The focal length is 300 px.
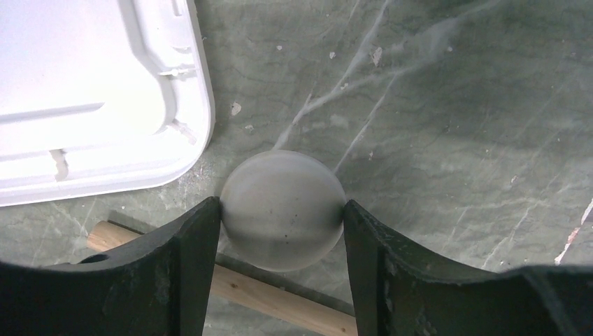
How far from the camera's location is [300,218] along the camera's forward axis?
134mm

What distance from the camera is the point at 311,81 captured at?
135 mm

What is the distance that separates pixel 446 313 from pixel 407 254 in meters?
0.03

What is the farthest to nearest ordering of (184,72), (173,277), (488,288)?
1. (184,72)
2. (173,277)
3. (488,288)

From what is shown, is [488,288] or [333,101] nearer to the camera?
[488,288]

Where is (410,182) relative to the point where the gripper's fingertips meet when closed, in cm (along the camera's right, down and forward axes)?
(6.4, -1.1, 0.3)

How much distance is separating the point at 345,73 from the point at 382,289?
0.298ft

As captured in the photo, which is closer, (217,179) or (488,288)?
(488,288)

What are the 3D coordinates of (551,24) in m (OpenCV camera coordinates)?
(0.111, -0.063, 0.130)

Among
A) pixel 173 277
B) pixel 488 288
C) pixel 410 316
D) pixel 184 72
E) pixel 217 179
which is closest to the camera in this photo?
pixel 488 288

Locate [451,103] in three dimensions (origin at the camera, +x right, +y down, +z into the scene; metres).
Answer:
(0.073, -0.031, 0.140)

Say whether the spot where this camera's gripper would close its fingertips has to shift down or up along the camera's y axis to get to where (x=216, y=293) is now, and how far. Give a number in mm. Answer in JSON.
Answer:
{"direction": "down", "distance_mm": 48}

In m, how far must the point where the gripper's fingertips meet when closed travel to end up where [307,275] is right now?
0.05

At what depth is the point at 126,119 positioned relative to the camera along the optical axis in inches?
5.16

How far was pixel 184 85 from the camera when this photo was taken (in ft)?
0.42

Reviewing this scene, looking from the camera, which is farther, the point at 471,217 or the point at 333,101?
the point at 471,217

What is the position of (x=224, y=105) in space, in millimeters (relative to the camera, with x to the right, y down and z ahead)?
(-32, -29, 137)

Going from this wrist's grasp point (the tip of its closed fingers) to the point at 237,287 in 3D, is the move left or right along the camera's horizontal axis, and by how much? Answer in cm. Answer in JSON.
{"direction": "left", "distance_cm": 2.4}

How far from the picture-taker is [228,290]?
0.16 meters

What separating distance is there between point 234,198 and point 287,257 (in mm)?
36

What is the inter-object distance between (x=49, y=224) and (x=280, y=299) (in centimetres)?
12.5

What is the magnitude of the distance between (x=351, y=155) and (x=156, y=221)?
10.5 centimetres

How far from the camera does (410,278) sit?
65 millimetres

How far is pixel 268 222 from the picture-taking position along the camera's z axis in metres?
0.13

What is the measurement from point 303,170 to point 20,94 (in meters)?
0.13

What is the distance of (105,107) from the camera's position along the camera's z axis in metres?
0.13

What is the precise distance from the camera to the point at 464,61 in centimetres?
13.4
